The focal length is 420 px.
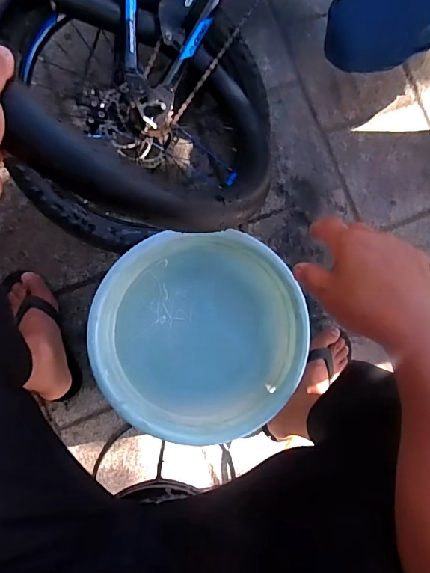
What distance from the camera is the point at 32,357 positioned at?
67.4 cm

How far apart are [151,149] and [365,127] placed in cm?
48.0

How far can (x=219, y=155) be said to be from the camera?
0.91 m

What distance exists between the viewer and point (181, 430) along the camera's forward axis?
29.35 inches

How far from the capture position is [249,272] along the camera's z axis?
0.87m

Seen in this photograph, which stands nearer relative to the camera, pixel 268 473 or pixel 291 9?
pixel 268 473

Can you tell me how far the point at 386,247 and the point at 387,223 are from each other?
63.3 cm

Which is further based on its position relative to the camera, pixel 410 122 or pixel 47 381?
pixel 410 122

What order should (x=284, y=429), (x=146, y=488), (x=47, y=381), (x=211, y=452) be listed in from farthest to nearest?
1. (x=211, y=452)
2. (x=284, y=429)
3. (x=47, y=381)
4. (x=146, y=488)

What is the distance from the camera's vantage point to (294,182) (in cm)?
92.1

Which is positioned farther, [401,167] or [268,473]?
[401,167]

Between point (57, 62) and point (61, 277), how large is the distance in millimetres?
448

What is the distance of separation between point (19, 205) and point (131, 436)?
1.700 feet

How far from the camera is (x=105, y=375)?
2.380 feet

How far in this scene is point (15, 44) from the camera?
2.142ft

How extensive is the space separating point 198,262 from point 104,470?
1.506ft

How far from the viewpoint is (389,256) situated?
340 mm

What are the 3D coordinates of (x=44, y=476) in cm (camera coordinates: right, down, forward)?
(-17.3, 19.4, 43.7)

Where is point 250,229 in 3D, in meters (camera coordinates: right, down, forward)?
(0.078, -0.123, 0.901)

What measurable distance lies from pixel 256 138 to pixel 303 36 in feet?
1.39

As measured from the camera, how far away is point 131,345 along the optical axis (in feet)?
2.95

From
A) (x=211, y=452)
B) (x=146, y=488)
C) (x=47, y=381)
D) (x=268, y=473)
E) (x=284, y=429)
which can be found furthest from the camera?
(x=211, y=452)

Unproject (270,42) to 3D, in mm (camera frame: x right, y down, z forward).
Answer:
(123, -539, 922)
